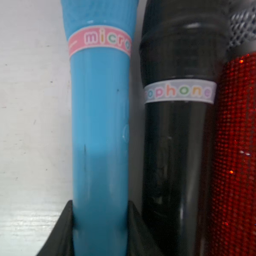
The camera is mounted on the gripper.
[request] Are the camera and the blue microphone at 100,111 separated by more than 10 cm? Answer yes or no.
[reply] No.
[request] Are the camera and the spot at pixel 181,36 separated by more than 3.6 cm? Answer yes or no.
[reply] Yes.
[request] Are the camera and the spot at pixel 165,84 separated by more than 5 cm? Answer yes or no.
[reply] Yes.
[request] Are the camera and the spot at pixel 108,244 separated by more than 3 cm? Answer yes or no.
[reply] Yes.
[request] Are the camera and the spot at pixel 149,235 separated by more than 2.9 cm? Answer yes or no.
[reply] Yes.
[request] Are the camera and the spot at pixel 97,212 separated by more than 20 cm? Answer yes or no.
[reply] No.
[request] Length of the straight line joining the spot at pixel 181,36 and the spot at pixel 27,139? Give it in centimeters.
[reply] That's roughly 11.4 cm.
[request] the spot at pixel 27,139 further than 20 cm from cam
Answer yes or no.
[reply] No.
